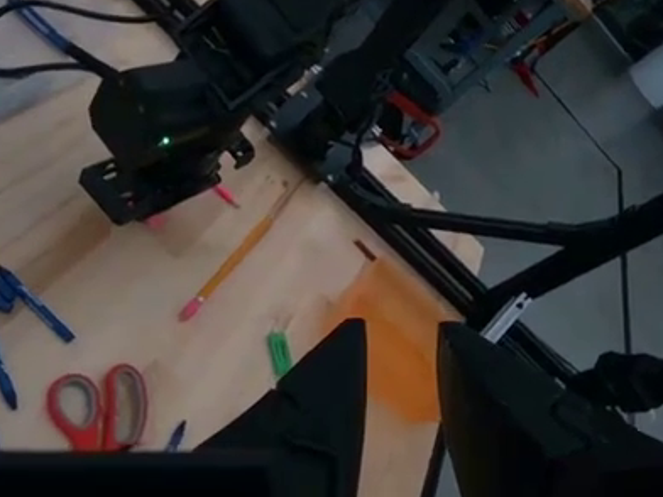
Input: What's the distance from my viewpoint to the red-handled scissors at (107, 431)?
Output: Around 44.9 cm
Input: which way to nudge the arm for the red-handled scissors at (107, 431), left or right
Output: Left
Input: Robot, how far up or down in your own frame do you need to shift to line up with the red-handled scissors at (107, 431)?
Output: Down 23.6 cm
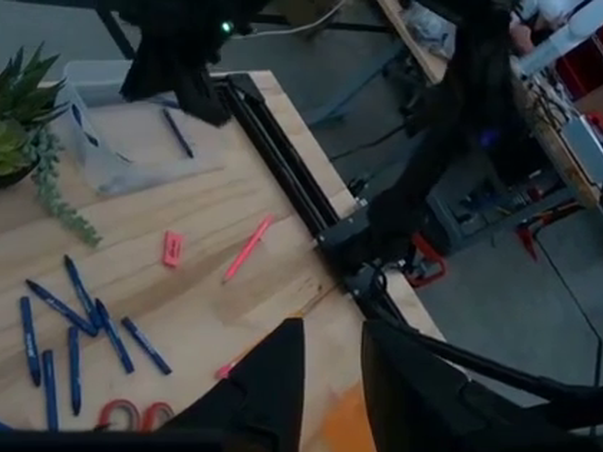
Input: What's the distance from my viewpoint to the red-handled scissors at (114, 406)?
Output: Around 46.5 cm
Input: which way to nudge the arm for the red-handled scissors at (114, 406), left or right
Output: Left
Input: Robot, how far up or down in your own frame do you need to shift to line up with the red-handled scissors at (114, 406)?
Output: Down 24.0 cm
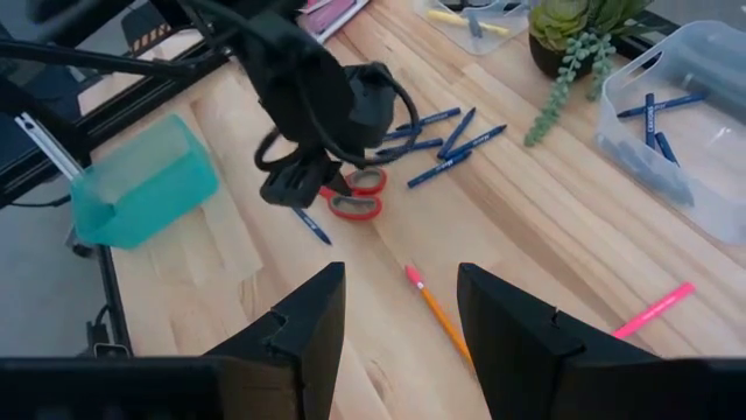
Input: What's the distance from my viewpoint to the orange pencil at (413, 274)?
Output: Around 41.2 cm
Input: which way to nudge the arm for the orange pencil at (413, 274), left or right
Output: Right
